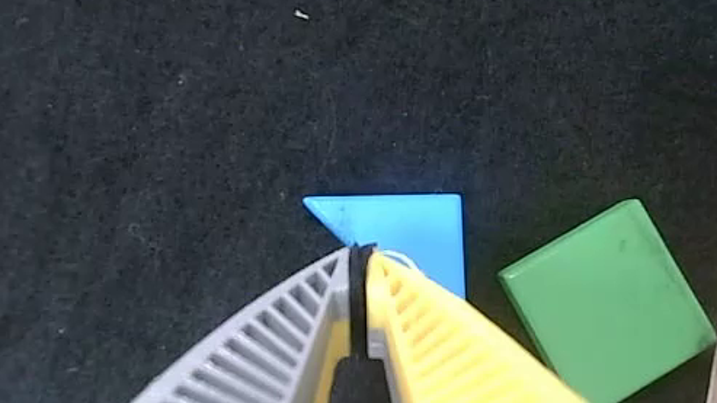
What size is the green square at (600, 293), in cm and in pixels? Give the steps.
True span ~ 3.5 cm
Opposite edges: (566, 234), (650, 381)
Span in pixels = sqrt((650 - 566)**2 + (381 - 234)**2) = 169 px
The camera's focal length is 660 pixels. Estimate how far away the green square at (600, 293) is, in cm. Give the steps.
Depth = focal length * true span / span in pixels = 660 * 3.5 / 169 = 13.7 cm
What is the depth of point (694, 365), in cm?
14.8
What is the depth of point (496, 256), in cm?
14.8
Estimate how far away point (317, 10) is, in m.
0.153
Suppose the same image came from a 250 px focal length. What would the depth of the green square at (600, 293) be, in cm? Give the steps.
Depth = focal length * true span / span in pixels = 250 * 3.5 / 169 = 5.2 cm
